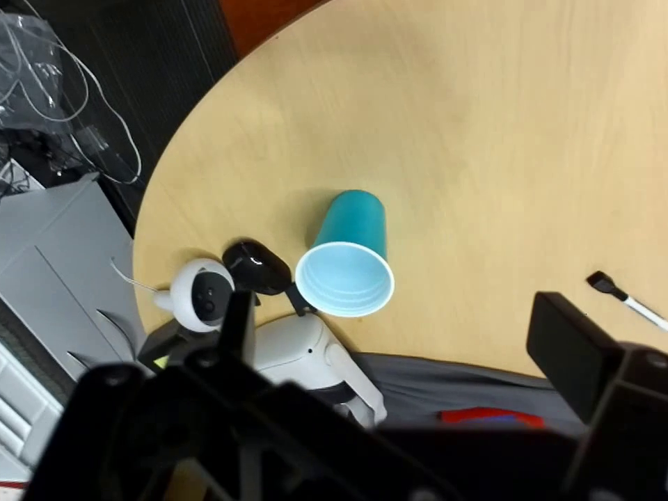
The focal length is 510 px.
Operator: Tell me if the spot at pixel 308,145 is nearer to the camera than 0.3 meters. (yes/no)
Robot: No.
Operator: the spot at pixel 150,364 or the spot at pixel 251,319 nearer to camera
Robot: The spot at pixel 251,319.
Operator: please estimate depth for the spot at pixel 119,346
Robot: 1.442 meters.
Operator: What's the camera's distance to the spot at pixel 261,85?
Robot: 0.503 meters.
